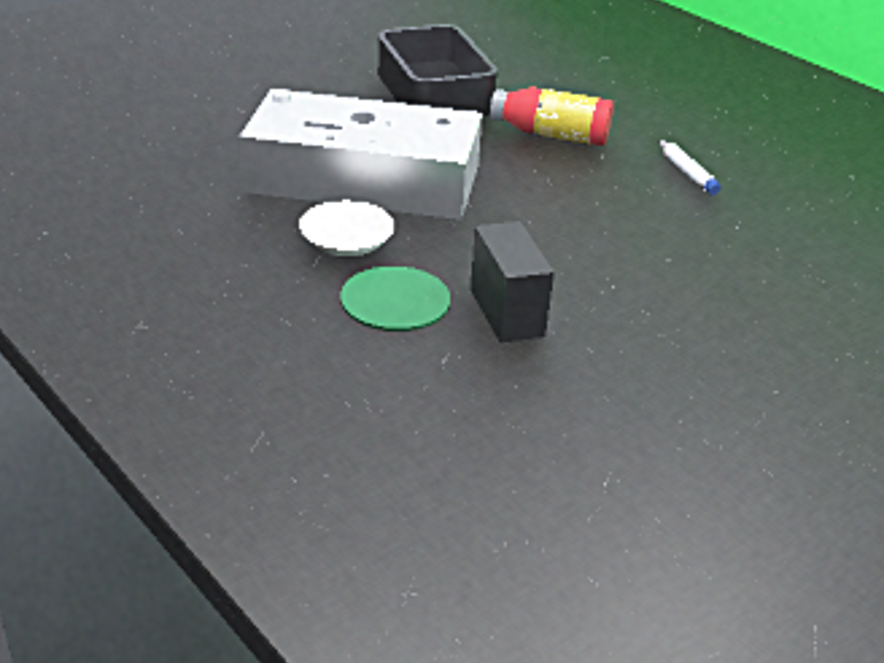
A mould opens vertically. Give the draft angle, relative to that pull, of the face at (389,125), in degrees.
89

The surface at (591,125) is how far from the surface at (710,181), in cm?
13.6

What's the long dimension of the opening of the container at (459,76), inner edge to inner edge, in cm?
13.3

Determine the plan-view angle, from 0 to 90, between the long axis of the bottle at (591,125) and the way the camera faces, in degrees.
75

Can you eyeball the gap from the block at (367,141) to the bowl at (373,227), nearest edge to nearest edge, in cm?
2.7

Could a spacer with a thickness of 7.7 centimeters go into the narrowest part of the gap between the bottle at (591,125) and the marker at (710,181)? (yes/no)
No

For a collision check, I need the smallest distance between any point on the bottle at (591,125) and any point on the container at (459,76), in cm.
1.2

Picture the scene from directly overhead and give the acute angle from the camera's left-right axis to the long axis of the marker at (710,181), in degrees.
68

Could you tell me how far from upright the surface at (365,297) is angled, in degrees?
90

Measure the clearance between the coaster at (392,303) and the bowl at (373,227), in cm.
1.7

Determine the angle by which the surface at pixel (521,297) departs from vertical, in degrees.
0

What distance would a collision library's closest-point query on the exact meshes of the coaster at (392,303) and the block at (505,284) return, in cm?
2.0

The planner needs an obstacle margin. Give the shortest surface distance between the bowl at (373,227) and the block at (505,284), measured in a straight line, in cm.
8.6

